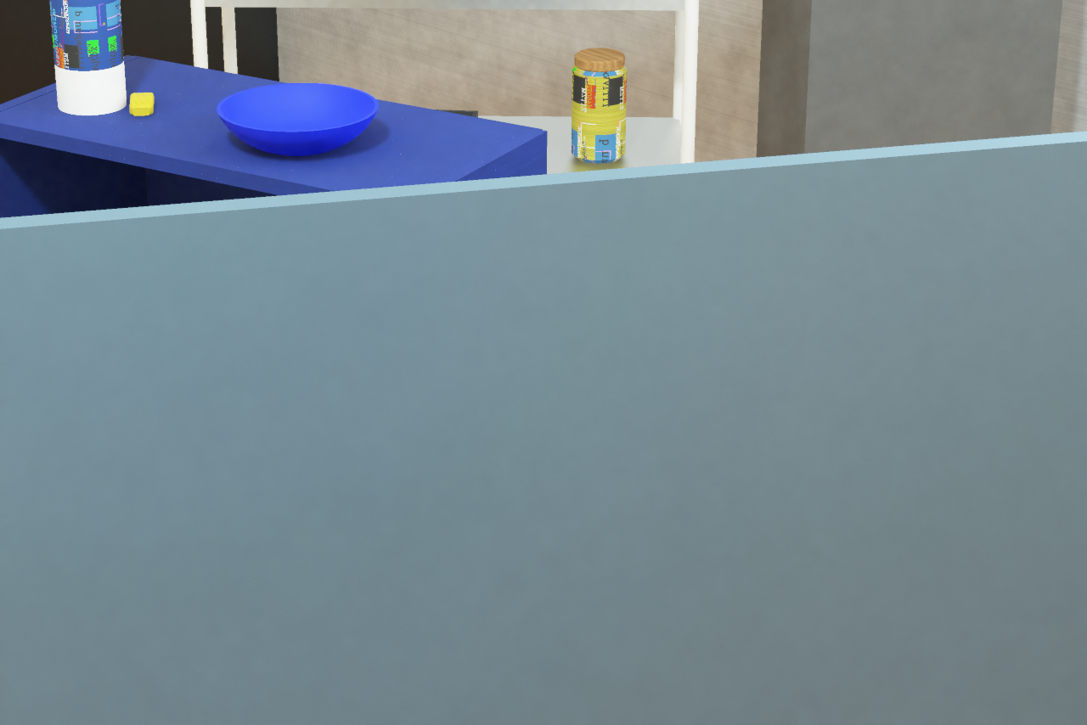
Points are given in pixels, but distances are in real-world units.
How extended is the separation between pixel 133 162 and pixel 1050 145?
0.794 meters

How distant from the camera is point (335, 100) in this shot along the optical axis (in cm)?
210.3

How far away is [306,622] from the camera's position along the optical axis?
1656 millimetres

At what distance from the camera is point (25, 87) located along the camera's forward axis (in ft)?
18.504

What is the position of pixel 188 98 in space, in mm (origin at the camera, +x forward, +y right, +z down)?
(2183, -317, -236)

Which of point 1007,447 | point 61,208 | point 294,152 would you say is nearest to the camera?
point 1007,447

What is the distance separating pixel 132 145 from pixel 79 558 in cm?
56.1

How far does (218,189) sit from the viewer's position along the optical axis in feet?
7.563

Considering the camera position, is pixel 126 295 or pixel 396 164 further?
pixel 396 164

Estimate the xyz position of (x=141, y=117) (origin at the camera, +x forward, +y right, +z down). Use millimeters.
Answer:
(2130, -350, -213)

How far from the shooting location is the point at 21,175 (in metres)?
2.185

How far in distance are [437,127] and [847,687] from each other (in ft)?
2.058

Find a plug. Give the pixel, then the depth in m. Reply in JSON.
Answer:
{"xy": [142, 103], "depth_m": 2.132}

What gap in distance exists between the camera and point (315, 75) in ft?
19.865

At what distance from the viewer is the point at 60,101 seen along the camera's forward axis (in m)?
2.143

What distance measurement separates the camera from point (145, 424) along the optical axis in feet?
5.150

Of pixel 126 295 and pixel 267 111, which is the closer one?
pixel 126 295

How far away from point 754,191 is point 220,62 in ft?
14.920
